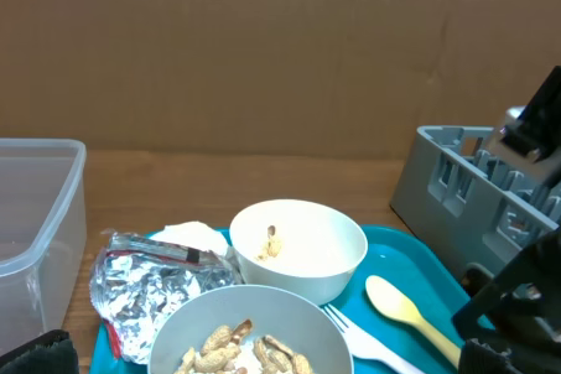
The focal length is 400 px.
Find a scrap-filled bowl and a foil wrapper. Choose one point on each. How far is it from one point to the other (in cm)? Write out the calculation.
Scrap-filled bowl: pixel (285, 316), depth ≈ 28.5 cm
Foil wrapper: pixel (150, 275), depth ≈ 29.0 cm
Gap across the image ≈ 10.1 cm
Depth gap = 29.0 − 28.5 = 0.5 cm
Total distance = √(gap across the image² + depth gap²) = √(10.1² + 0.5²) = 10.1 cm
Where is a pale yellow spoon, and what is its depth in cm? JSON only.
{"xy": [389, 301], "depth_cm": 34.0}
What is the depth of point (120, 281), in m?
0.289
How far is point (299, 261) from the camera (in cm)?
38.0
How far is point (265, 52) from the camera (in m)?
0.553
